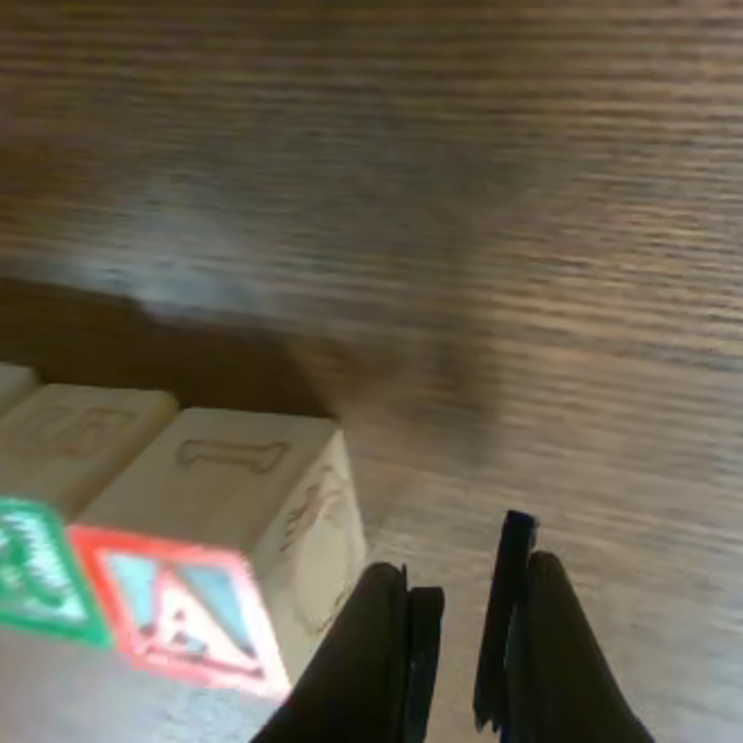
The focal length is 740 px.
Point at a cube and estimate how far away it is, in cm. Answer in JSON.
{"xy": [217, 538], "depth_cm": 9.6}
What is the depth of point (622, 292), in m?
0.09
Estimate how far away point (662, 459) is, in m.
0.10
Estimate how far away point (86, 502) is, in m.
0.11
